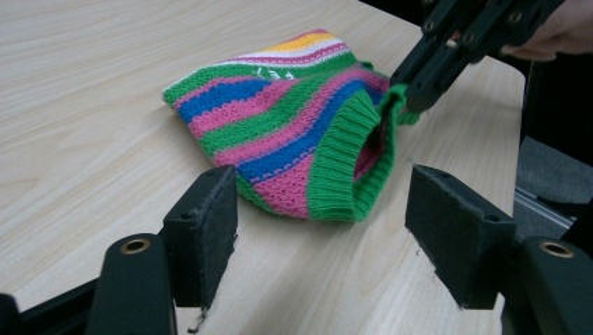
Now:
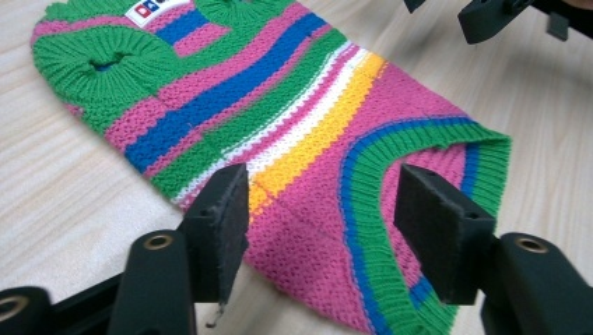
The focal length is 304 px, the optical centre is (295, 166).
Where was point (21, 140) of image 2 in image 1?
[29, 83]
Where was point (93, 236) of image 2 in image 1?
[67, 135]
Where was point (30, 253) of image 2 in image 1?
[22, 139]
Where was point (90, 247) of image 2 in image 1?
[64, 140]
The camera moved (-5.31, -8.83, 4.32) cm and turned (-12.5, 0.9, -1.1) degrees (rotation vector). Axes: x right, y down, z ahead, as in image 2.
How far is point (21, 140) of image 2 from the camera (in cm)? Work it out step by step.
Same point in image 1: (29, 83)
Lens distortion: small
With the camera's turn undone = (29, 83) rotated by (12.5, -0.9, 1.1) degrees = (-3, -2)
Parallax in y = -2 - 140 = -142 px
Pixels from centre = -2 - 166 = -168 px
Depth = (focal length * move down - pixels from centre * move ahead) / parallax = (304 * (-8.83) - (-168) * 4.32) / (-142) = (-2684.32 - (-725.76)) / (-142) = -1958.56 / (-142) = 13.8 cm
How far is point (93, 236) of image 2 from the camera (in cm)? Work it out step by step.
Same point in image 1: (67, 135)
Lens distortion: small
With the camera's turn undone = (67, 135) rotated by (12.5, -0.9, 1.1) degrees = (49, 60)
Parallax in y = 60 - 236 = -176 px
Pixels from centre = 60 - 166 = -106 px
Depth = (focal length * move down - pixels from centre * move ahead) / parallax = (304 * (-8.83) - (-106) * 4.32) / (-176) = (-2684.32 - (-457.92)) / (-176) = -2226.4 / (-176) = 12.7 cm
